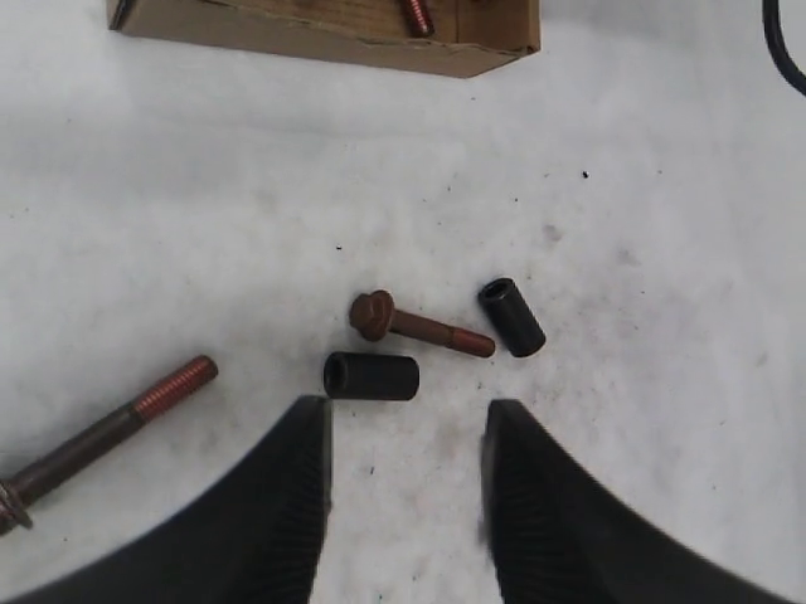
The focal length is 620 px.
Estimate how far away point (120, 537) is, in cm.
19.7
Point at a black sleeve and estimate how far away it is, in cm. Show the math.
Pixel: (370, 376)
Edges: (323, 375), (418, 378)
Span in the image = sqrt((418 - 323)**2 + (378 - 375)**2) = 95 px
Physical span ~ 3.7 cm
Distance = focal length * physical span / span in the image = 620 * 3.7 / 95 = 24.1 cm
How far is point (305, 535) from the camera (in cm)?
9.7
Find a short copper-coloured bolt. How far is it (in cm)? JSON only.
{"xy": [422, 325], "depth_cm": 25.2}
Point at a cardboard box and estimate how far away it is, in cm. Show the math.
Pixel: (315, 38)
Edges: (147, 39), (539, 39)
Span in the image = 539 - 147 = 392 px
Physical span ~ 14.6 cm
Distance = focal length * physical span / span in the image = 620 * 14.6 / 392 = 23.1 cm
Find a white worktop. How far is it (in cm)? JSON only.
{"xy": [655, 201], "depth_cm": 35.7}
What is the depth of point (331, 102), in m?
0.243
